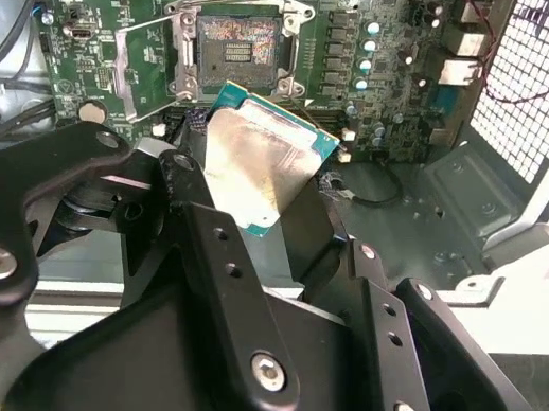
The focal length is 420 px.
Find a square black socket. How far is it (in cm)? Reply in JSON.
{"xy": [237, 43], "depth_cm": 29.8}
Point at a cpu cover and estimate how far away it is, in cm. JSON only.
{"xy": [123, 63], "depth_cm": 30.6}
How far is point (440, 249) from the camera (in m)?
0.265
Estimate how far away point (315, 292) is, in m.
0.118
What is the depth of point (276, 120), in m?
0.138
